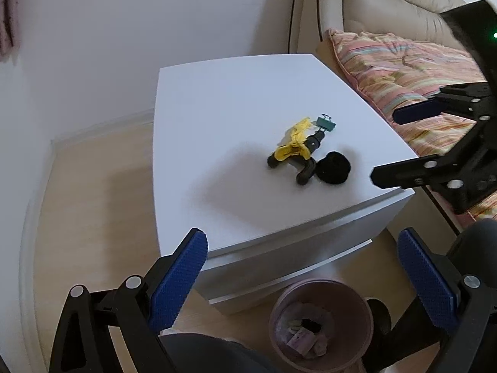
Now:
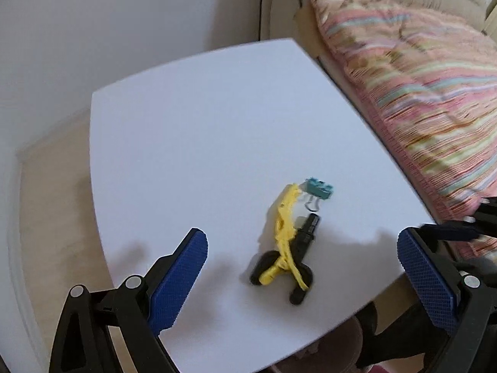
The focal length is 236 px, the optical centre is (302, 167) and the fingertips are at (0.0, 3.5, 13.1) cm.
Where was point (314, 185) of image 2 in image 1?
[323, 118]
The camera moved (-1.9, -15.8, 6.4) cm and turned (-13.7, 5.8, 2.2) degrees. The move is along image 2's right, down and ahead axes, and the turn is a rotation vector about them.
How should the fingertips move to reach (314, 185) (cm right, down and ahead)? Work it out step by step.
Same point in image 1: (323, 118)
Lens distortion: small
Corrected for the turn = (323, 118) rotated by (13.7, -5.8, -2.2) degrees = (297, 55)
Parallax in y = 55 - 185 = -130 px
Pixels from centre = 55 - 167 = -112 px
Depth = (focal length * move down - pixels from centre * move ahead) / parallax = (236 * (-15.8) - (-112) * 6.4) / (-130) = (-3728.8 - (-716.8)) / (-130) = -3012 / (-130) = 23.2 cm
Right of the camera = (x - centre x) * depth / focal length = (314 - 302) * 23.2 / 236 = 1.2 cm
Down from the camera = (y - centre y) * depth / focal length = (185 - 167) * 23.2 / 236 = 1.8 cm
Offset = (right, down, depth) - fingertips = (1.2, 1.8, 23.2) - (0.0, 3.5, 13.1) = (1.2, -1.7, 10.1) cm
Between the fingers? no
